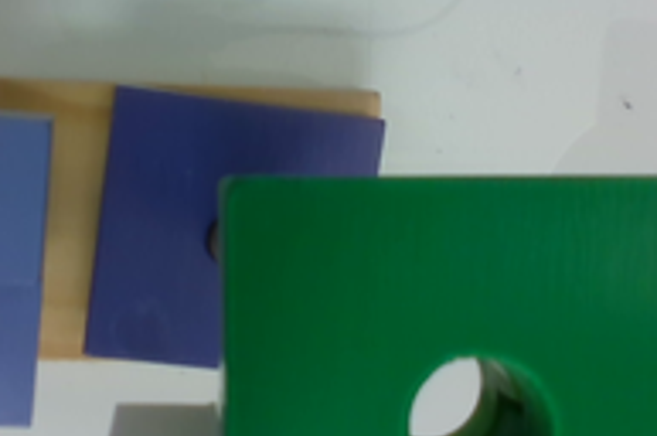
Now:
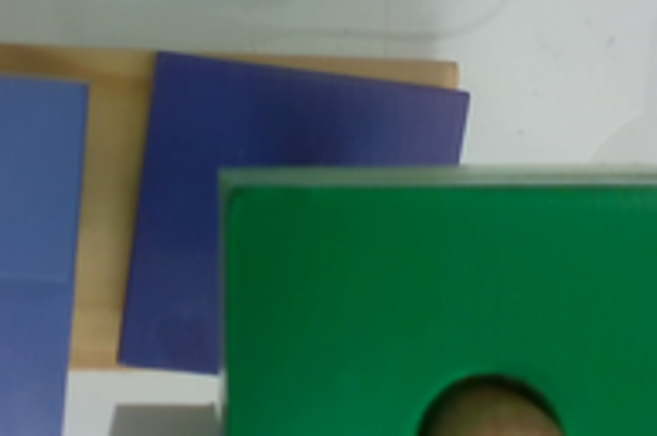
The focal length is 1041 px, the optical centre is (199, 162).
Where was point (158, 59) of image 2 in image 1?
[116, 93]
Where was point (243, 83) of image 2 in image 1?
[190, 113]
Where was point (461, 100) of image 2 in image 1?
[378, 127]
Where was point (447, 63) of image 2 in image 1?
[371, 92]
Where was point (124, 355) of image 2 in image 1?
[89, 347]
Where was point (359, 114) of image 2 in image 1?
[291, 139]
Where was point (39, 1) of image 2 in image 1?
[16, 38]
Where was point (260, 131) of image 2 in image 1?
[205, 154]
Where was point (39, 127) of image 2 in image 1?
[10, 157]
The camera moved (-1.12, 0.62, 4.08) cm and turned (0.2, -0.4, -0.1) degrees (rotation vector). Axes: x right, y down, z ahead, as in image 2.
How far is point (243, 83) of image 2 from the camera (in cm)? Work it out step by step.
In image 1: (190, 113)
Lens distortion: small
Without the rotation = (190, 113) rotated by (-0.2, 0.4, 0.1) degrees = (197, 117)
Parallax in x = 197 - 243 = -46 px
Pixels from centre = 197 - 199 = -2 px
Depth = (focal length · move right - pixels from centre · move ahead) / parallax = (1041 · (-1.12) - (-2) · 4.08) / (-46) = (-1165.92 - (-8.16)) / (-46) = -1157.76 / (-46) = 25.2 cm
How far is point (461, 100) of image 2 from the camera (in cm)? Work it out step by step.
In image 1: (378, 127)
Lens distortion: small
Without the rotation = (378, 127) rotated by (-0.2, 0.4, 0.1) degrees = (386, 131)
Parallax in x = 386 - 461 = -75 px
Pixels from centre = 386 - 199 = 187 px
Depth = (focal length · move right - pixels from centre · move ahead) / parallax = (1041 · (-1.12) - 187 · 4.08) / (-75) = (-1165.92 - 762.96) / (-75) = -1928.88 / (-75) = 25.7 cm
